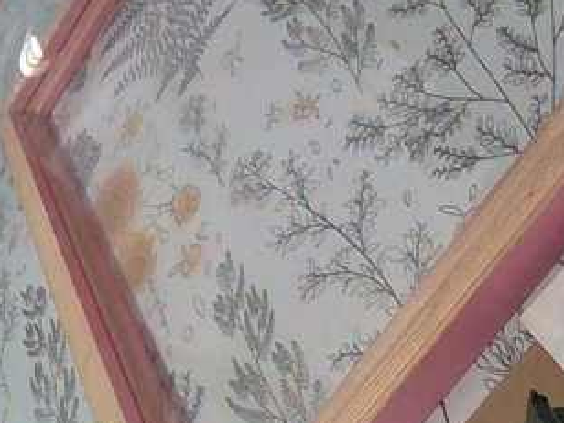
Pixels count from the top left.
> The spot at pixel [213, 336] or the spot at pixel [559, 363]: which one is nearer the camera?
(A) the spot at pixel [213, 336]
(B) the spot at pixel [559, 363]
(B) the spot at pixel [559, 363]
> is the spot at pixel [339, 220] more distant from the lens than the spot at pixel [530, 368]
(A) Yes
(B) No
(A) Yes
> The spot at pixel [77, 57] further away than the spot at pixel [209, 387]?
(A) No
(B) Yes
(B) Yes
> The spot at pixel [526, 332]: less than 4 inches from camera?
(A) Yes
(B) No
(B) No
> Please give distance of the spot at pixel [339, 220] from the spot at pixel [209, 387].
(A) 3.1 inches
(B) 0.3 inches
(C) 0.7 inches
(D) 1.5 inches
(A) 3.1 inches
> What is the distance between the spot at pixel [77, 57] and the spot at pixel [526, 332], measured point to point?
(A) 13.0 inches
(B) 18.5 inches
(A) 13.0 inches
